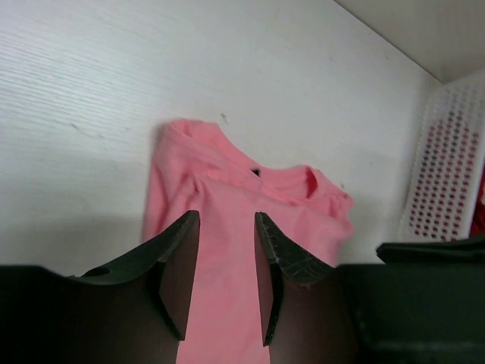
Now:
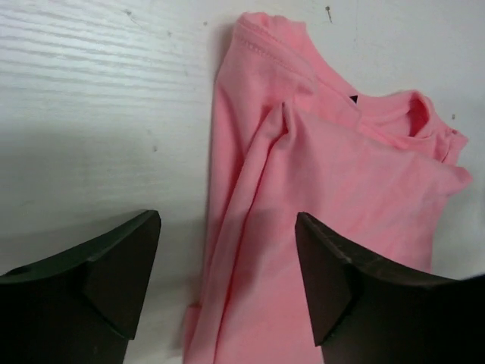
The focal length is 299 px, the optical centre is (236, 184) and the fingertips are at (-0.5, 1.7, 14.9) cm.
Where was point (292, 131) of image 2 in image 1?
[201, 192]
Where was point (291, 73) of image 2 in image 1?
[201, 157]
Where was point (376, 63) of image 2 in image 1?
[268, 148]
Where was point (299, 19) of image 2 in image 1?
[211, 120]
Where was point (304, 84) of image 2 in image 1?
[212, 163]
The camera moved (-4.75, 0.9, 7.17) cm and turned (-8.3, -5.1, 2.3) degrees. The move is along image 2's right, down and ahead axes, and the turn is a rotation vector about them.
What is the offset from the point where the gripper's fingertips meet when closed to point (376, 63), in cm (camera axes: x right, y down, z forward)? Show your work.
In image 1: (268, 148)
Lens distortion: small
Corrected for the turn = (268, 148) rotated by (8.3, 5.1, -2.3) degrees = (294, 100)
Disparity in x = 294 − 376 = -82 px
Pixels from centre = 294 − 236 = 58 px
Depth = (focal length × move right − pixels from centre × move ahead) / disparity = (299 × (-4.75) − 58 × 7.17) / (-82) = (-1420.25 − 415.86) / (-82) = -1836.11 / (-82) = 22.4 cm
Right of the camera ≈ 10.6 cm
Down from the camera ≈ -9.2 cm
Offset = (right, down, depth) − fingertips = (10.6, -9.2, 22.4) − (-0.5, 1.7, 14.9) = (11.1, -10.9, 7.5) cm
Between the fingers? no
